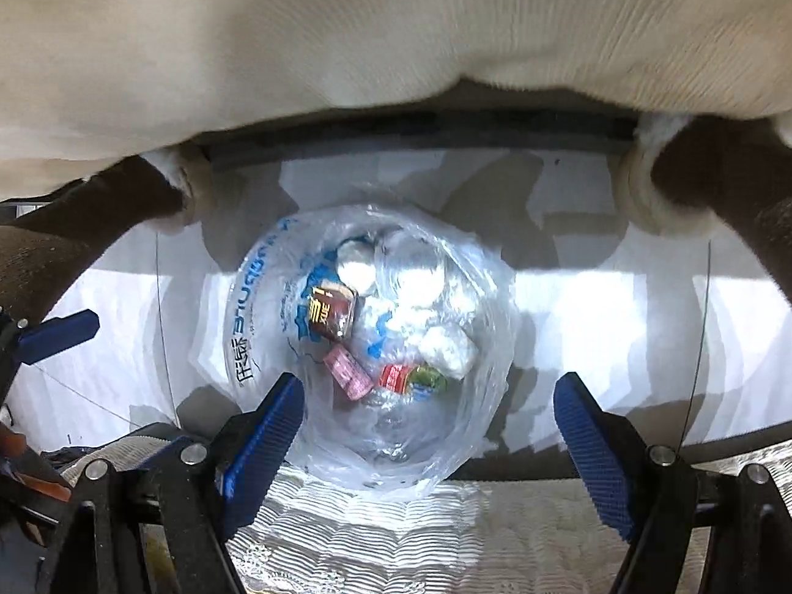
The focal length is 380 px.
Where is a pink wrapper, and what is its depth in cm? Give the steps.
Position in the image: (350, 375)
Edges: (330, 350), (364, 394)
Apparent span = sqrt((364 - 330)^2 + (394 - 350)^2) = 56 px
Actual span: about 6.2 cm
Distance from the camera = focal length * actual span / apparent span = 380 * 6.2 / 56 = 42.1 cm
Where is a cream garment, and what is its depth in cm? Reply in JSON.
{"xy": [197, 46], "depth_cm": 7.3}
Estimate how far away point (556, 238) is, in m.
0.376
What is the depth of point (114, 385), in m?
0.555
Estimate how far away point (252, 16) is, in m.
0.066
